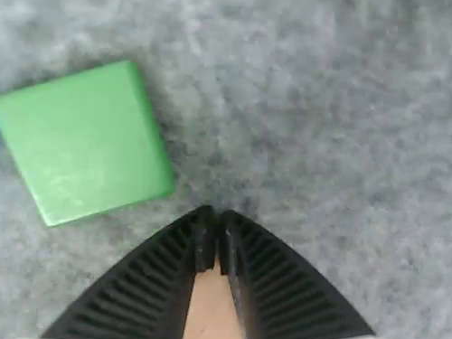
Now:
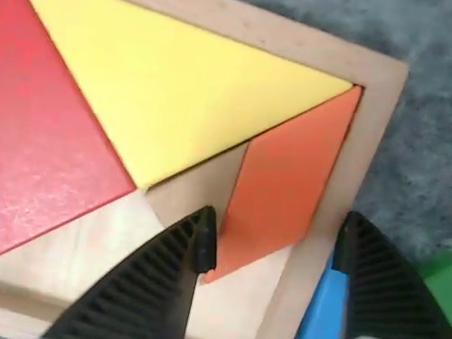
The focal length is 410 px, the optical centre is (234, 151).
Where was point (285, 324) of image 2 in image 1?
out of view
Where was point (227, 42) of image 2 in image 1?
out of view
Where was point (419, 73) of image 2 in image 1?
out of view
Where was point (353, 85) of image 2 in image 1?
out of view
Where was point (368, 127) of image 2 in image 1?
out of view
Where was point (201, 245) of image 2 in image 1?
on the gripper
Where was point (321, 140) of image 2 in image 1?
out of view
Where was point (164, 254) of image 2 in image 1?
on the gripper
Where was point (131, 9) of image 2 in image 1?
out of view
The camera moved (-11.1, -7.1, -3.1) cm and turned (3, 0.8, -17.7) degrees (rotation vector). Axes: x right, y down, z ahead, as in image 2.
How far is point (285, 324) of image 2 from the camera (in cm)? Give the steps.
Match in image 1: out of view, so can't triangulate
Estimated depth ~ 13.6 cm
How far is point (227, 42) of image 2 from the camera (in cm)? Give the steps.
Match in image 1: out of view, so can't triangulate
Estimated depth ~ 11.4 cm
